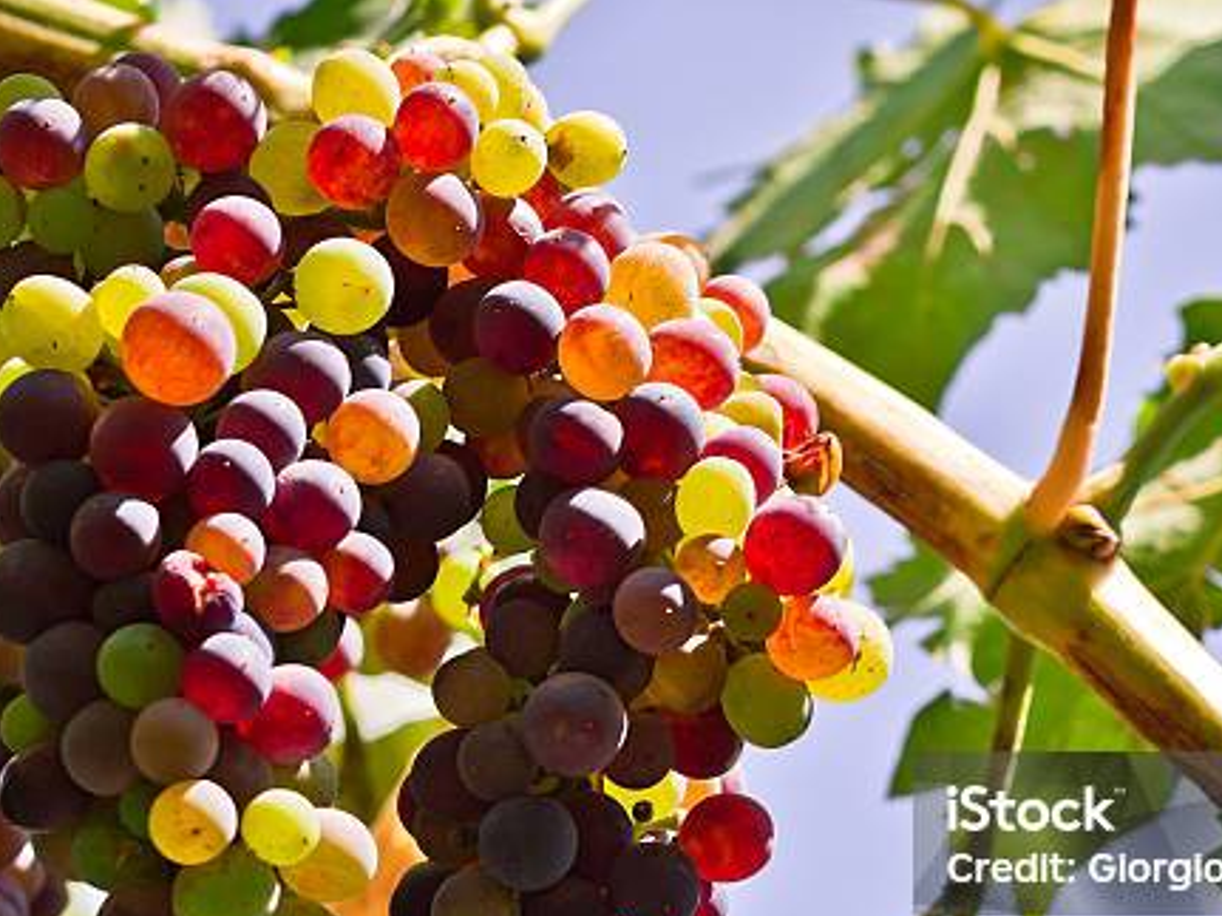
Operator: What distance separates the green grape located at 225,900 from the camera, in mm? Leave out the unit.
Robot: 545
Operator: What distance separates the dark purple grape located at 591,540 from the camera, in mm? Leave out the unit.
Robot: 558
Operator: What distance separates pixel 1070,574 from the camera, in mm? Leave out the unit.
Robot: 627
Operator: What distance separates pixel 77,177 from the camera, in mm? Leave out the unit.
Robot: 590
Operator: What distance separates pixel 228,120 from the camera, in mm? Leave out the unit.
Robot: 590
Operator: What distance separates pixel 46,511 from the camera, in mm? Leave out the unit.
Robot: 556
